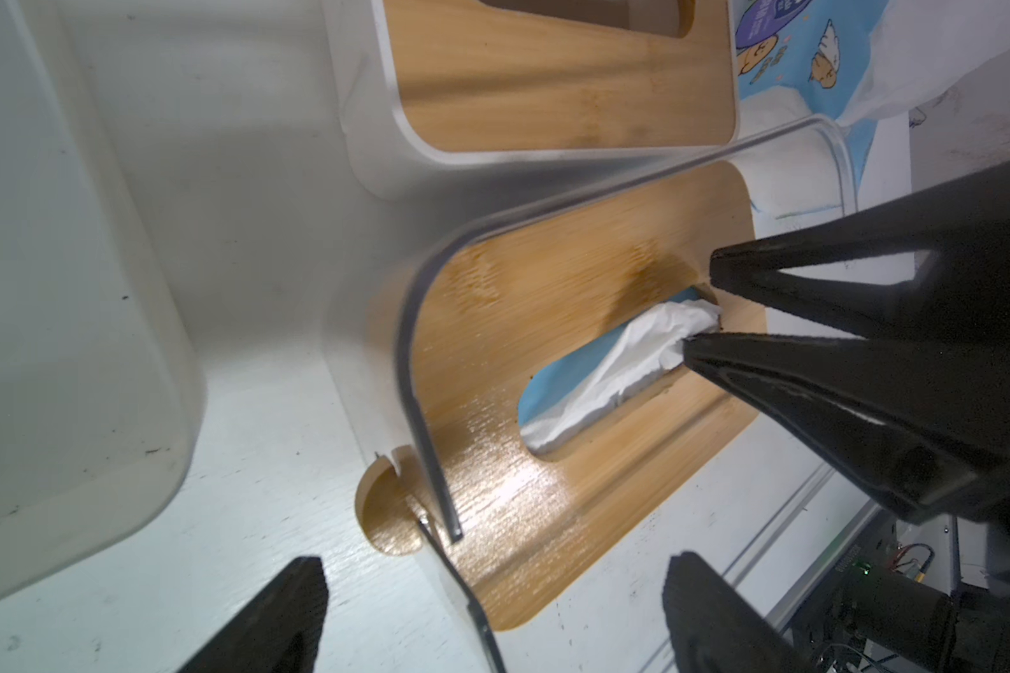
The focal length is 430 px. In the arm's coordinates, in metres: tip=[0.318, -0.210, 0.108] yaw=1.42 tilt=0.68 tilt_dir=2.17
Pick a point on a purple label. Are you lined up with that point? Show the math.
Purple label: at (775, 9)
Where the gripper would land if lowered vertically: (469, 544)
Offset right in the image ≈ 0.235 m
Offset up in the image ≈ 0.231 m
Image right, in the arm's axes = (cos(yaw), sin(yaw)) = (cos(1.42), sin(1.42)) = (0.150, 0.989)
Image up, in the arm's axes = (-sin(yaw), cos(yaw)) = (-0.989, 0.150)
Move = offset right × image right + offset up × image up = 0.235 × (0.150, 0.989) + 0.231 × (-0.989, 0.150) = (-0.193, 0.267) m
New position = tip + move = (0.318, -0.210) + (-0.193, 0.267) = (0.125, 0.057) m
Length of the move = √((-0.193)² + 0.267²) = 0.329 m
Lined up (within 0.02 m)? 0.329 ≥ 0.02, so no
